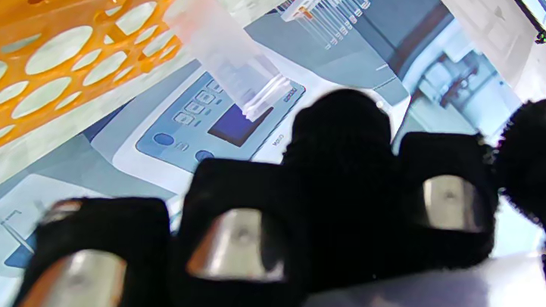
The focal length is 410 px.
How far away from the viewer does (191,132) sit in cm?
72.9

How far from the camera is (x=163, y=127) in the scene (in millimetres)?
708

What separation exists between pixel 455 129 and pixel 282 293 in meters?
1.23

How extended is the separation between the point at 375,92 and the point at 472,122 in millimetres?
403

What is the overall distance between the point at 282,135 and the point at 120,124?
11.77 inches

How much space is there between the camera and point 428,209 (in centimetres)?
7.3

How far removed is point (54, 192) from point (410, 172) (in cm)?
60.9

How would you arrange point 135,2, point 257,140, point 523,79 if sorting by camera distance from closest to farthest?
point 135,2
point 257,140
point 523,79

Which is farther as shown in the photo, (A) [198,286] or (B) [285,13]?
(B) [285,13]

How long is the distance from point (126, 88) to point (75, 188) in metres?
0.20

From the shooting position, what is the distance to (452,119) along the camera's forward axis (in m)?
1.19

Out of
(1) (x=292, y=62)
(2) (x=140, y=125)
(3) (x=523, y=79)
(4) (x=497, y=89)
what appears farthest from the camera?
(3) (x=523, y=79)

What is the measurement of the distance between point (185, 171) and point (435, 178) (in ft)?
2.11

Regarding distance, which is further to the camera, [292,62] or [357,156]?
[292,62]

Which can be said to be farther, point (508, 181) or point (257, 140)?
point (257, 140)

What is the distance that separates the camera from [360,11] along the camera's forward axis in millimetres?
1183

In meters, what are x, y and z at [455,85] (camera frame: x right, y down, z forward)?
(0.560, -0.207, 1.224)

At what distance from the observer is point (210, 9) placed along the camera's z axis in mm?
215

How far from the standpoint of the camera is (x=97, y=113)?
481mm

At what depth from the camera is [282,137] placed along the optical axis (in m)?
0.82

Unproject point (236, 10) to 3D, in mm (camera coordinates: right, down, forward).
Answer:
(-45, -184, 541)

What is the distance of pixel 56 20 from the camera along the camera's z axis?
151 mm

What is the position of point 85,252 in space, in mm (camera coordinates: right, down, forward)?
(-28, 15, 64)
